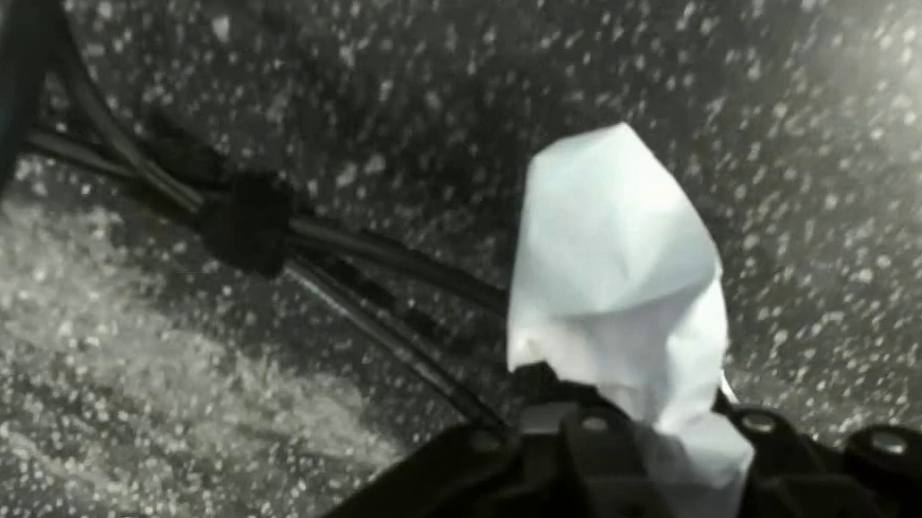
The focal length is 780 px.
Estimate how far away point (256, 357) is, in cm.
18.8
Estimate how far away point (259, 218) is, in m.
0.170
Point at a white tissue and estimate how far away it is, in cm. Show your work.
Location: (618, 318)
Endpoints: (548, 364), (726, 333)
Size in the image = √((726 − 548)² + (364 − 333)²) = 181 px
True size ≈ 3.1 cm
Distance from the camera = focal length × true size / size in the image = 780 × 3.1 / 181 = 13.4 cm
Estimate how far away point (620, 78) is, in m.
0.153
